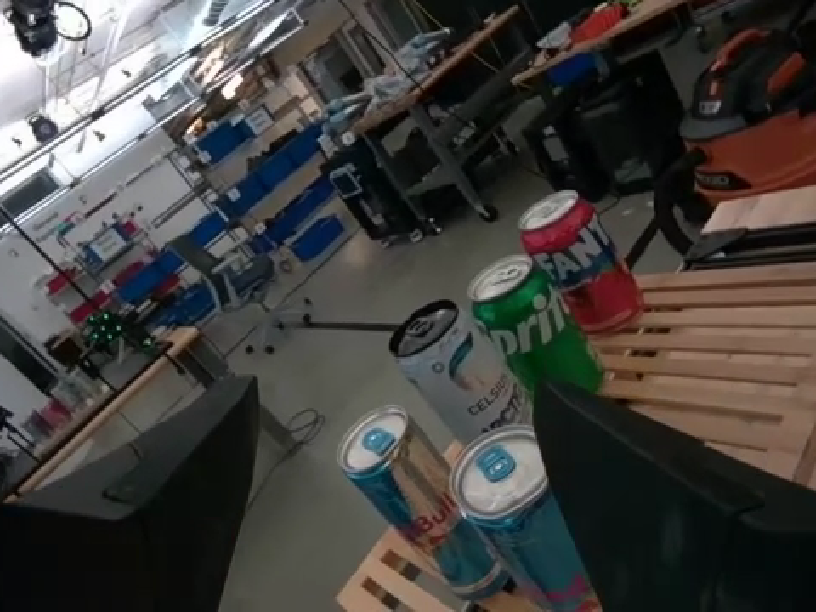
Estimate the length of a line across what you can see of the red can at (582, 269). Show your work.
Physical span ≈ 12.8 cm
Edges: (542, 201), (618, 328)
Span in the image = √((618 - 542)² + (328 - 201)²) = 148 px
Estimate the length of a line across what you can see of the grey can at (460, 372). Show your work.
Physical span ≈ 5.4 cm
Edges: (427, 401), (491, 347)
Span in the image = √((491 - 427)² + (401 - 347)²) = 84 px
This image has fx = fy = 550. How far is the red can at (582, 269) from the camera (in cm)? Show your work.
Distance = focal length × physical span / span in the image = 550 × 12.8 / 148 = 47.6 cm
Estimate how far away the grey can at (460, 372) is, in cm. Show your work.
Distance = focal length × physical span / span in the image = 550 × 5.4 / 84 = 35.4 cm
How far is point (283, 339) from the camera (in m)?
4.538
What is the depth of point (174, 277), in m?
4.740
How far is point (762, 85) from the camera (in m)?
1.821
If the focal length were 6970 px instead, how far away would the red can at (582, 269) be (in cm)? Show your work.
Distance = focal length × physical span / span in the image = 6970 × 12.8 / 148 = 602.8 cm
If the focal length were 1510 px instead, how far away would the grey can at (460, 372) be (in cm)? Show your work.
Distance = focal length × physical span / span in the image = 1510 × 5.4 / 84 = 97.1 cm
